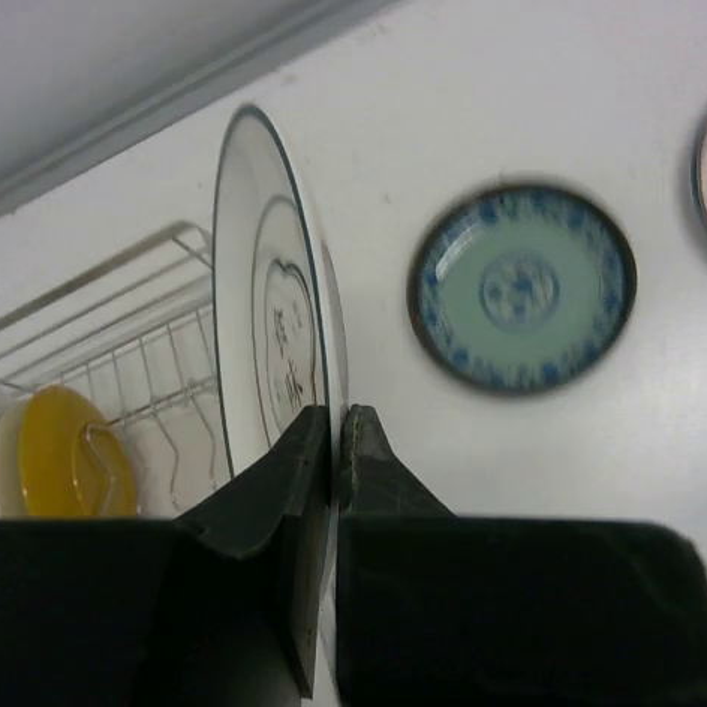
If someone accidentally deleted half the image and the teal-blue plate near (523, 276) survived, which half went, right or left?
left
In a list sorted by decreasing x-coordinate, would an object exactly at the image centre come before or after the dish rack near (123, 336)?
before
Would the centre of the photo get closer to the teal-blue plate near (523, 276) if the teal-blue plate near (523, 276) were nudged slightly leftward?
yes
